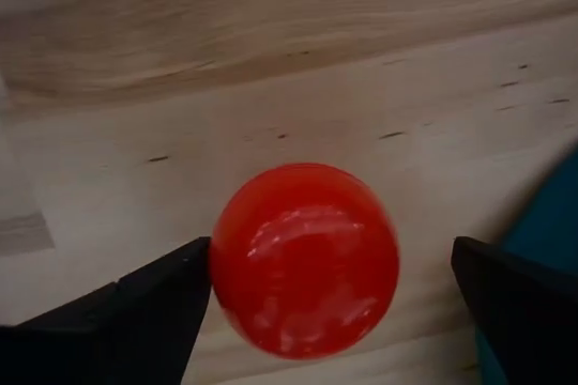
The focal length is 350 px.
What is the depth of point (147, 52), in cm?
10.6
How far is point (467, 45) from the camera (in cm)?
11.5
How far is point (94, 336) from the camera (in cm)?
5.4
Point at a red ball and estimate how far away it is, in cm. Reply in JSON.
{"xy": [305, 258], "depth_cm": 8.7}
